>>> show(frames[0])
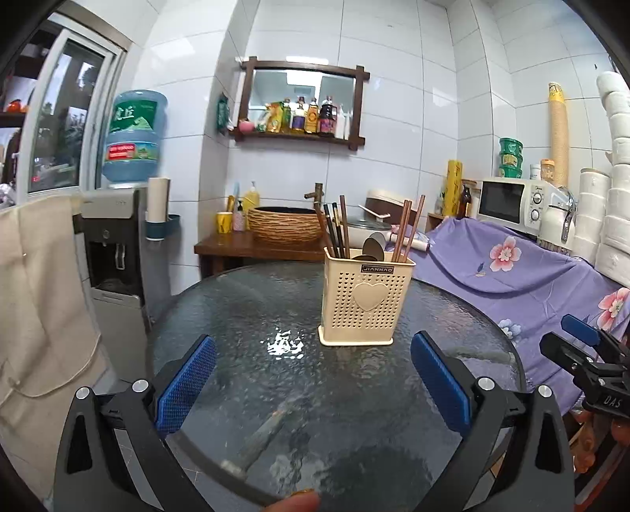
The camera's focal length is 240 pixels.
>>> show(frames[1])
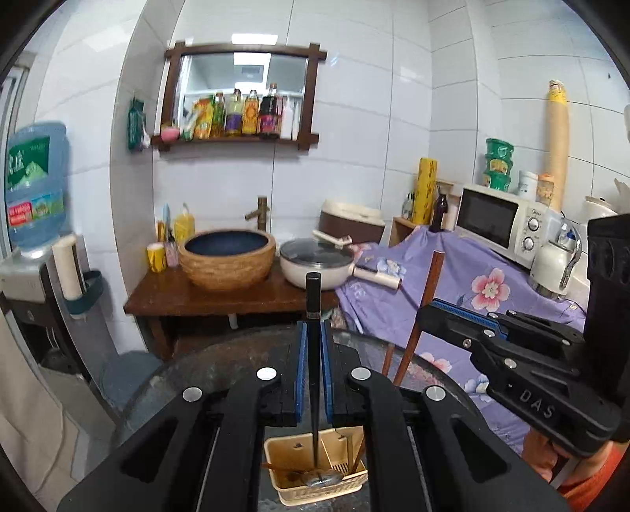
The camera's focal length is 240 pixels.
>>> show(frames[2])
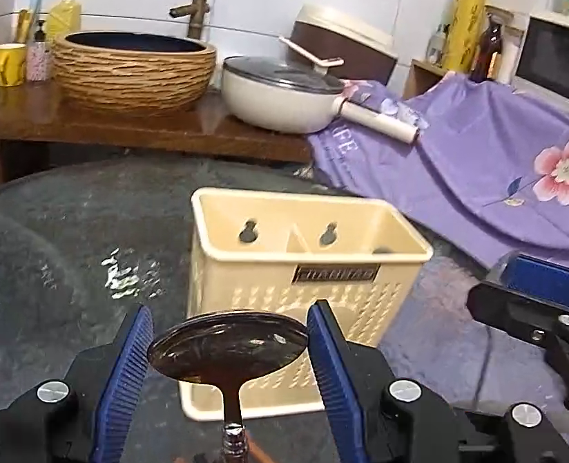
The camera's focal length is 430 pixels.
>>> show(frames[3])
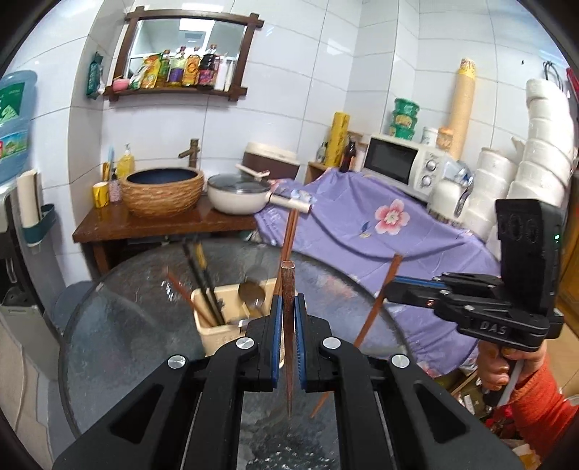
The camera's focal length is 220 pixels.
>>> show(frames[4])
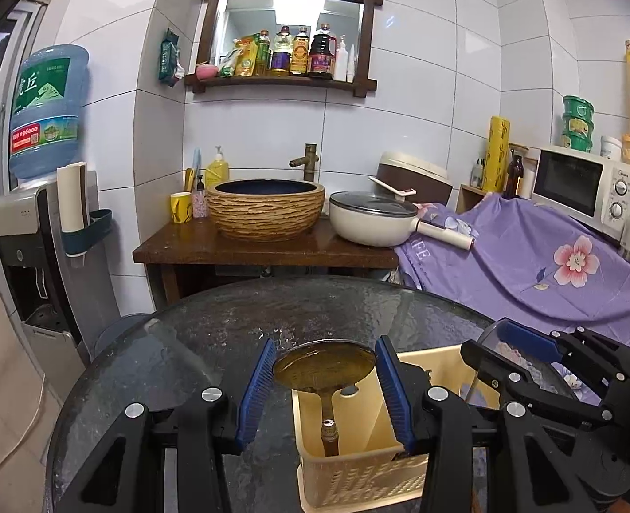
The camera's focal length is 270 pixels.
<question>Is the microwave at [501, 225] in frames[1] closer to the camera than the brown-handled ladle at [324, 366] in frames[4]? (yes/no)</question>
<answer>no</answer>
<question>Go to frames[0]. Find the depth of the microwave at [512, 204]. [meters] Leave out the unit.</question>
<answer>0.819</answer>
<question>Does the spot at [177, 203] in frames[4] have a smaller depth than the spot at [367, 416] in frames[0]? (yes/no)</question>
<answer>no</answer>
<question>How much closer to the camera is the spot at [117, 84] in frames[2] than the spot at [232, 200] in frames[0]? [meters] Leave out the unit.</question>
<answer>0.530</answer>
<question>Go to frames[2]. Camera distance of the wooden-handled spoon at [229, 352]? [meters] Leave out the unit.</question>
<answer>0.121</answer>
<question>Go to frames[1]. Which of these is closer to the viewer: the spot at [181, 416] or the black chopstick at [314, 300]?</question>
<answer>spot at [181, 416]</answer>
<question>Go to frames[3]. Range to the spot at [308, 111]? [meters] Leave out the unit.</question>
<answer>1.221</answer>
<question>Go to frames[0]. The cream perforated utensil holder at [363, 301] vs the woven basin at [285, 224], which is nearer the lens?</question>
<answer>cream perforated utensil holder</answer>
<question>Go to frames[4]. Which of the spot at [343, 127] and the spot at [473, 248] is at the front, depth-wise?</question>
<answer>spot at [473, 248]</answer>
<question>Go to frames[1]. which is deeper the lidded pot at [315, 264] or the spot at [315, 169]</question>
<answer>spot at [315, 169]</answer>
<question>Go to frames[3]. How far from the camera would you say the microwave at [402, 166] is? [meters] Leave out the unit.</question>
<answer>0.912</answer>
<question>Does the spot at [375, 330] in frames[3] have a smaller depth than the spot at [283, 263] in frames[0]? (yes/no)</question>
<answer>yes</answer>
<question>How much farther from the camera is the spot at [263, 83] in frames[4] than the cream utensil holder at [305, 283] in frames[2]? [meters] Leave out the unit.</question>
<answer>0.694</answer>
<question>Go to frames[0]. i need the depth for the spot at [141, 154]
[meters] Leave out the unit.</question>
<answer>0.682</answer>
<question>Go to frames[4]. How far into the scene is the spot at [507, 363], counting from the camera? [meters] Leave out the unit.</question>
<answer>0.113</answer>
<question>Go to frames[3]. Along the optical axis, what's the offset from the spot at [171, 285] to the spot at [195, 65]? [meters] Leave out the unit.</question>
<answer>0.260</answer>
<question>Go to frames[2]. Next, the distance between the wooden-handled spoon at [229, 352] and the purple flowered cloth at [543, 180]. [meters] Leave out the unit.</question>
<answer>0.913</answer>
